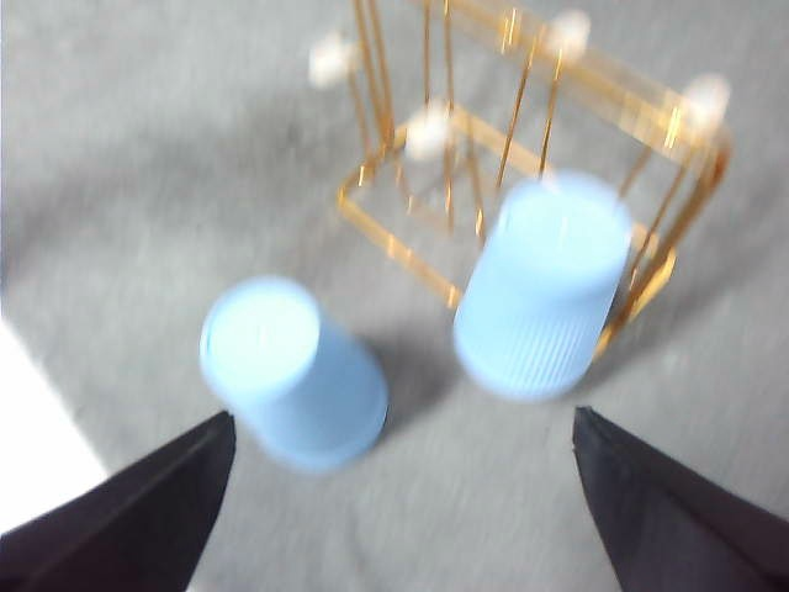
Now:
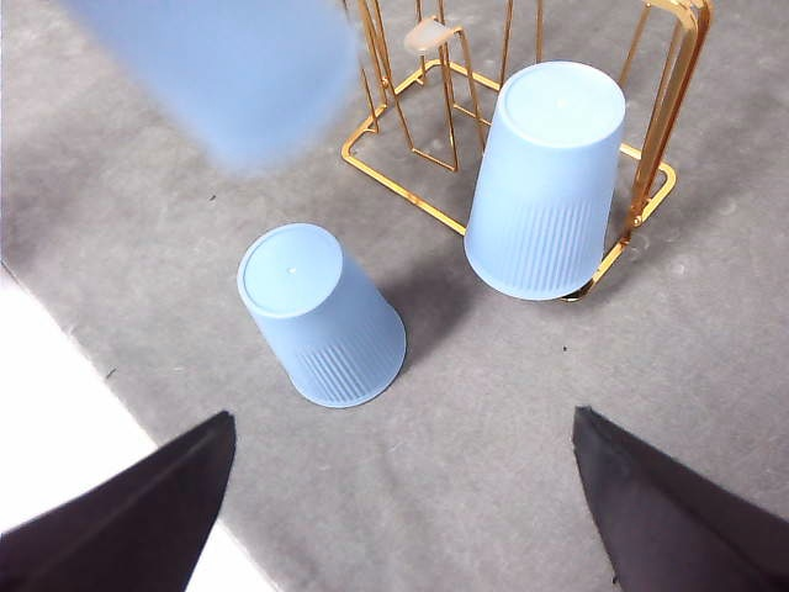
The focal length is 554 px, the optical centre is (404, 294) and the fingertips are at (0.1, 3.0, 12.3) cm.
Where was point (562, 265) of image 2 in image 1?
[554, 366]
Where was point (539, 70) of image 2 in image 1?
[543, 193]
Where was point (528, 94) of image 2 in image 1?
[530, 218]
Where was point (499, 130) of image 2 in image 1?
[498, 245]
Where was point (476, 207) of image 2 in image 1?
[469, 298]
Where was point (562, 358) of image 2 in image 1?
[545, 441]
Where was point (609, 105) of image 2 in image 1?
[611, 239]
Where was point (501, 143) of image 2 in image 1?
[499, 256]
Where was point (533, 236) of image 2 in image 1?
[525, 342]
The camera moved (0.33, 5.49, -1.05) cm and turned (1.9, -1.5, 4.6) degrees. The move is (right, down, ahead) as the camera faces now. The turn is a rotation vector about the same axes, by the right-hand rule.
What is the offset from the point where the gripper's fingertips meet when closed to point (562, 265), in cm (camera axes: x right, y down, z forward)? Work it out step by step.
In image 1: (554, 366)
Lens distortion: small
Corrected for the turn = (554, 366) rotated by (-1.9, 1.5, -4.6) degrees = (577, 372)
Shift in y = 372 − 265 = 107 px
Pixels from centre = 372 − 294 = 78 px
Depth = (focal length × move down − pixels from centre × move ahead) ÷ shift = (554 × 5.49 − 78 × (-1.05)) ÷ 107 = (3041.46 − (-81.9)) ÷ 107 = 3123.36 ÷ 107 = 29.2 cm
Right of the camera = (x − centre x) × depth ÷ focal length = (562 − 404) × 29.2 ÷ 554 = 8.3 cm
Down from the camera = (y − centre y) × depth ÷ focal length = (265 − 294) × 29.2 ÷ 554 = -1.5 cm
Offset = (right, down, depth) − fingertips = (8.3, -1.5, 29.2) − (0.1, 3.0, 12.3) = (8.2, -4.5, 16.9) cm
Between the fingers? no
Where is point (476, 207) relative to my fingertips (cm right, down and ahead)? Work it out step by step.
In image 1: (469, 298)
Lens distortion: small
Corrected for the turn = (469, 298) rotated by (-1.9, 1.5, -4.6) degrees = (485, 311)
Shift in y = 311 − 207 = 104 px
Pixels from centre = 311 − 294 = 17 px
Depth = (focal length × move down − pixels from centre × move ahead) ÷ shift = (554 × 5.49 − 17 × (-1.05)) ÷ 104 = (3041.46 − (-17.85)) ÷ 104 = 3059.31 ÷ 104 = 29.4 cm
Right of the camera = (x − centre x) × depth ÷ focal length = (476 − 404) × 29.4 ÷ 554 = 3.8 cm
Down from the camera = (y − centre y) × depth ÷ focal length = (207 − 294) × 29.4 ÷ 554 = -4.6 cm
Offset = (right, down, depth) − fingertips = (3.8, -4.6, 29.4) − (0.1, 3.0, 12.3) = (3.7, -7.6, 17.1) cm
Between the fingers? no
